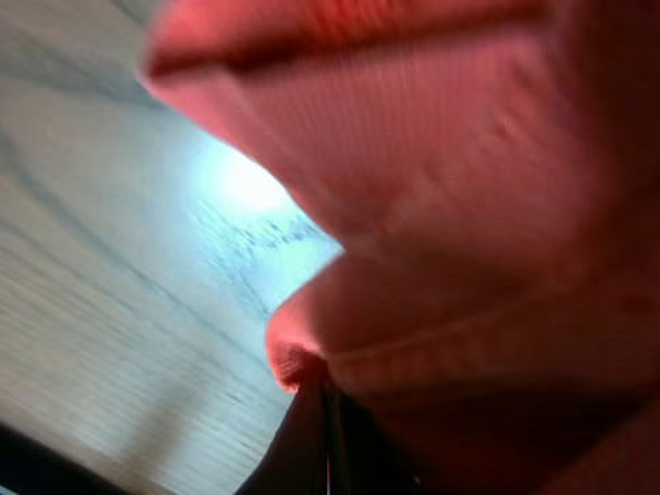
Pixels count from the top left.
Which of the surface at (179,135) and the surface at (15,311) is at the front, depth-wise?
the surface at (179,135)
Work out whether the surface at (554,329) or the surface at (619,22) is the more distant one.
the surface at (554,329)
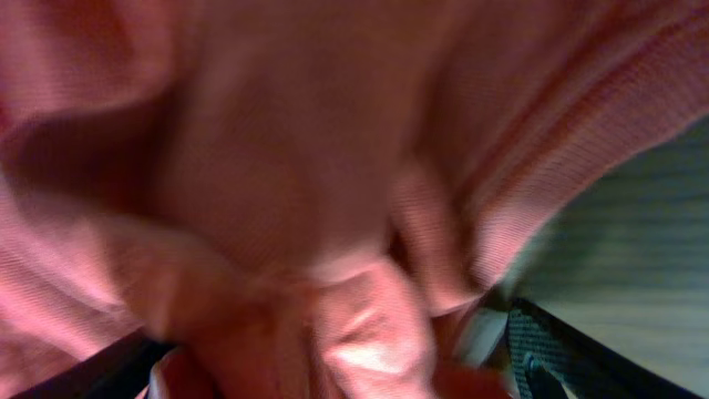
Work out whether the surface at (47,26) or the surface at (612,306) is the more distant one.
the surface at (612,306)
